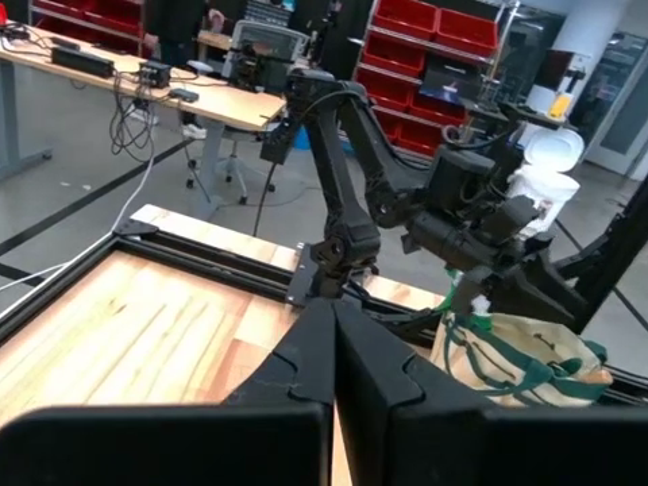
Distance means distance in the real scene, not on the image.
The direct distance between the spot at pixel (365,282) and the spot at pixel (213,158) works out to 193 centimetres.
The spot at pixel (493,62) sits 386 centimetres from the camera.
Between the spot at pixel (446,54) and the spot at pixel (250,112), the distance is 252 centimetres.
The camera depth at the spot at pixel (365,282) is 84 centimetres.
The Euclidean distance from the spot at pixel (122,196) to the spot at pixel (493,62) measures 323 centimetres.
In this image, the spot at pixel (122,196) is behind the spot at pixel (250,112) by roughly 53 centimetres.
The spot at pixel (367,24) lies at roughly 378 centimetres from the camera.
The spot at pixel (213,158) is at a depth of 253 centimetres.
